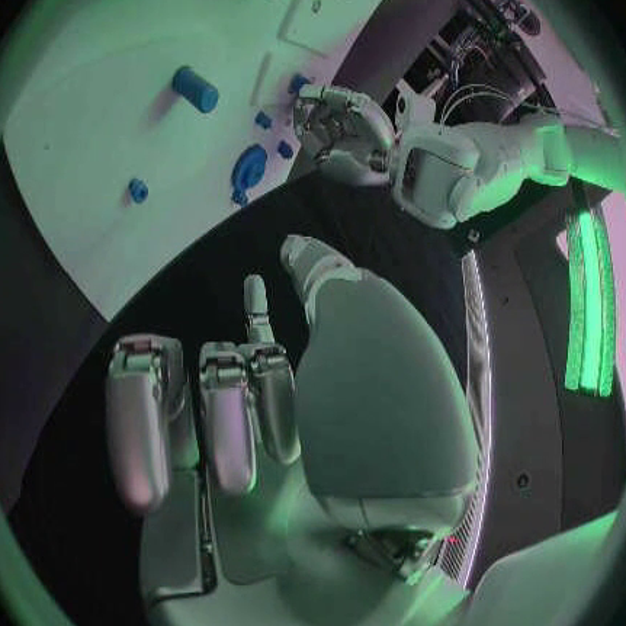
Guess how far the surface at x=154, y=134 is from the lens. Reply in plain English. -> Around 9.9 cm.
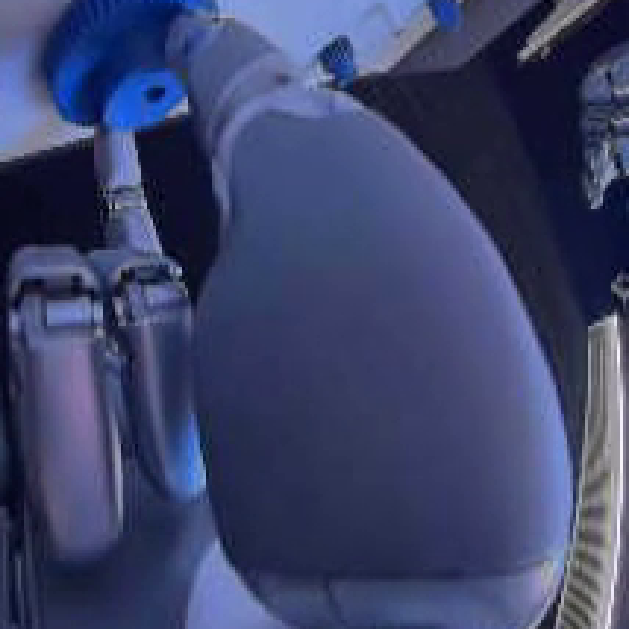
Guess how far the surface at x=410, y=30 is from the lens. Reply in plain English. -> Around 28.7 cm.
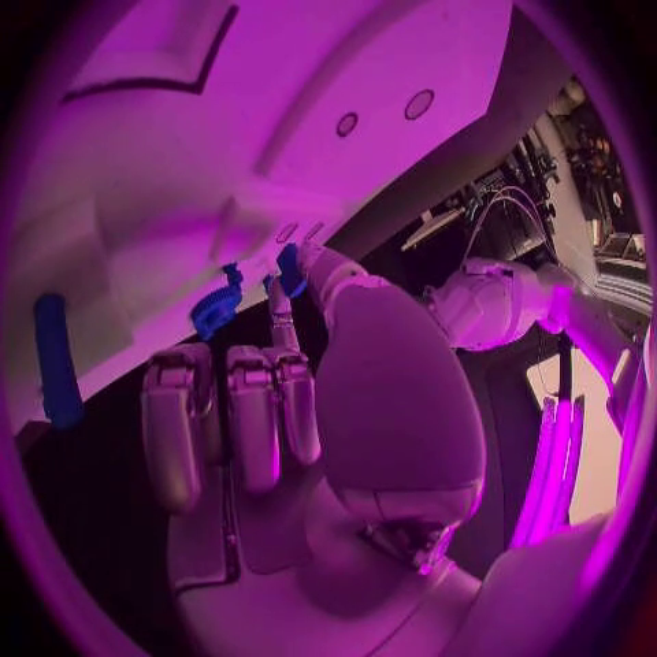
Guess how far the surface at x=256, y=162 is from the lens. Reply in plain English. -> Around 7.3 cm.
